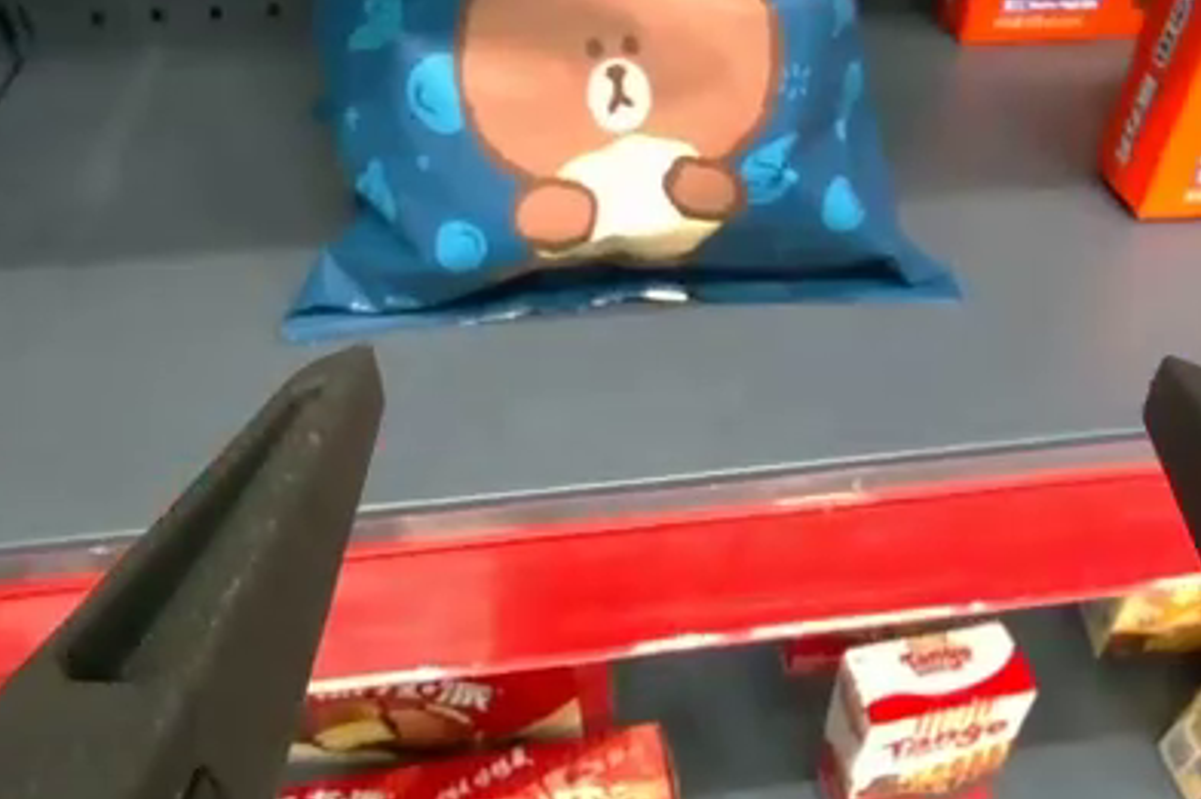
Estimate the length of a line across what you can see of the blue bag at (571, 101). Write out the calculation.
Physical size ≈ 16.6 cm
Edges: (326, 101), (868, 101)
Apparent size = 868 − 326 = 542 px
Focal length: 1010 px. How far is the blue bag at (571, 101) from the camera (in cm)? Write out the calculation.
Depth = focal length × physical size ÷ apparent size = 1010 × 16.6 ÷ 542 = 30.9 cm
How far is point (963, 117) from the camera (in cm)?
42.4
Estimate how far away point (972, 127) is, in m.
0.419
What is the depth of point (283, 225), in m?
0.354
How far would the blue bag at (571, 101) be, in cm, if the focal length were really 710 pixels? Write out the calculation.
Depth = focal length × physical size ÷ apparent size = 710 × 16.6 ÷ 542 = 21.7 cm
